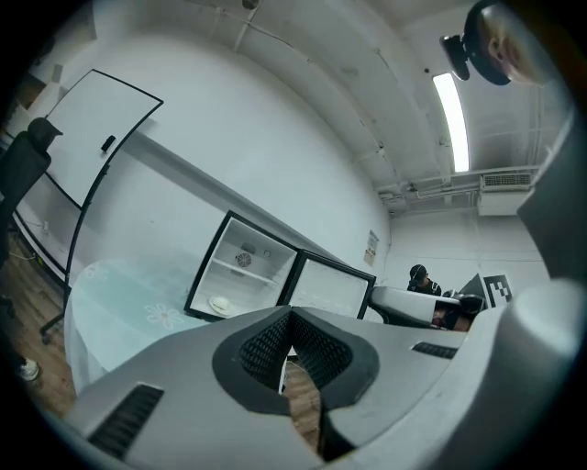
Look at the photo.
<question>What is the true 3D distance from the plate near 221,304 to the spot at 228,238?</question>
<answer>~34.4 cm.</answer>
<question>How much distance lies between the spot at 332,308 and the spot at 233,156, point to point?</question>
<answer>~122.1 cm.</answer>
<question>The plate near 221,304 — depth?</question>
<answer>~55.5 cm.</answer>
<question>Given 20 cm, is the spot at 332,308 nearer the camera than that?</question>
<answer>No.</answer>
<question>I'd like to know how much farther the spot at 382,186 is than the spot at 184,124 from where the camera is.</question>
<answer>~143.9 cm.</answer>
<question>The spot at 228,238 and the spot at 364,149: which is further from the camera?</question>
<answer>The spot at 364,149.</answer>
